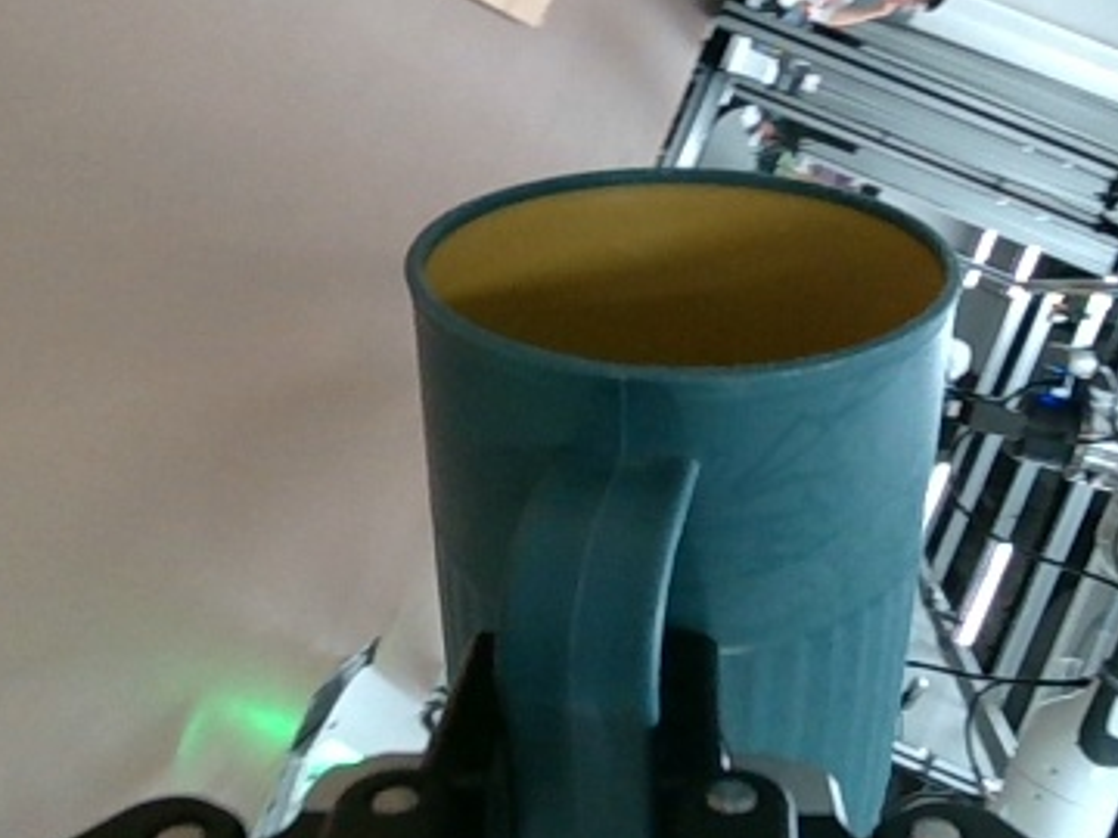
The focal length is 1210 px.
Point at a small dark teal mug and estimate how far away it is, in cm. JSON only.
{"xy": [768, 318], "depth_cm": 20.5}
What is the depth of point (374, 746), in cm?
121.0
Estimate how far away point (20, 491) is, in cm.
52.4
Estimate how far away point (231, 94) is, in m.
0.564
